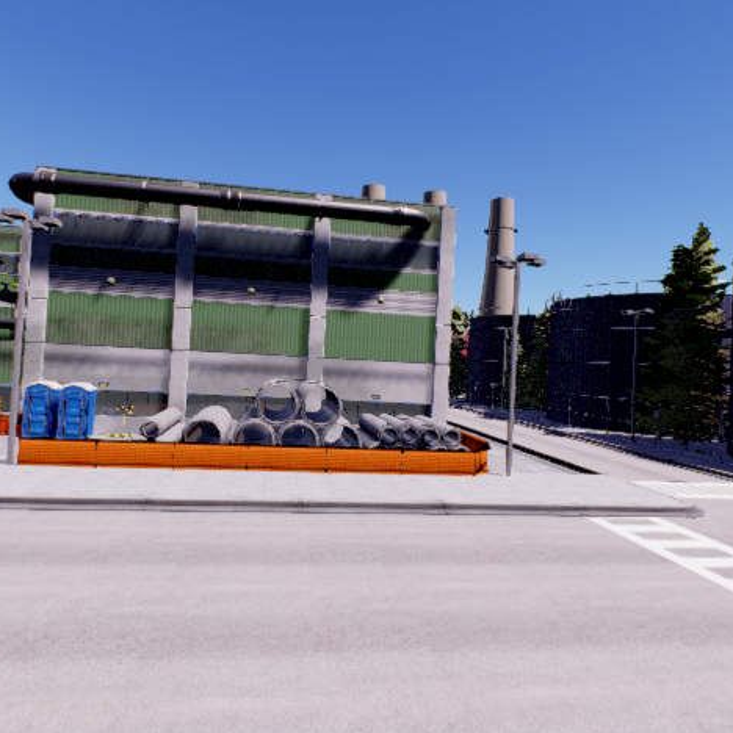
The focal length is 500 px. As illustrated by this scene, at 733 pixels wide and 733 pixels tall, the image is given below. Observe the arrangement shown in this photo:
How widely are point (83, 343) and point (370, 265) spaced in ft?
57.7

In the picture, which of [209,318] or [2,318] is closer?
[209,318]

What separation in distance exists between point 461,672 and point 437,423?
19198 millimetres

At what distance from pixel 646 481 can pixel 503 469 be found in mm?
6723

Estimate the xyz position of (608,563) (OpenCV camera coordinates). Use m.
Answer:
(6.45, 5.25, 14.15)

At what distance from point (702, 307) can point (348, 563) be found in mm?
37591

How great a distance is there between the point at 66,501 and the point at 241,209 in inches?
733

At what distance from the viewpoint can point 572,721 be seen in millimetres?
7675

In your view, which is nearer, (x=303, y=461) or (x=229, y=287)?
(x=303, y=461)

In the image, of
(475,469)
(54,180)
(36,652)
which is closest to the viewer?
(36,652)

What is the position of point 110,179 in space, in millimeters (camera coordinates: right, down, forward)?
(-14314, -10452, 26660)

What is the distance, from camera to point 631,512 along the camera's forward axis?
19208 mm

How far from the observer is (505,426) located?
45.9m

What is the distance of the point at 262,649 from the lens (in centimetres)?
874

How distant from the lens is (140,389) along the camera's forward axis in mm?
28548

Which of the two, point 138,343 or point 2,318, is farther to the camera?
point 2,318

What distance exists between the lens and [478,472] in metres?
23.2

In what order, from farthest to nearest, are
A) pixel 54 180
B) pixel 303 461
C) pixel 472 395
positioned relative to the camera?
1. pixel 472 395
2. pixel 54 180
3. pixel 303 461

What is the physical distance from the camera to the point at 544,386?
6068 cm

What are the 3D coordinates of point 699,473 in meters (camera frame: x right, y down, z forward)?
(17.88, 5.73, 28.61)

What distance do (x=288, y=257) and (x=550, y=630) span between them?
2465 centimetres

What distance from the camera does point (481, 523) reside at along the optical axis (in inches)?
662

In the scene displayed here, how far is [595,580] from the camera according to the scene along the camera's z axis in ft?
42.3
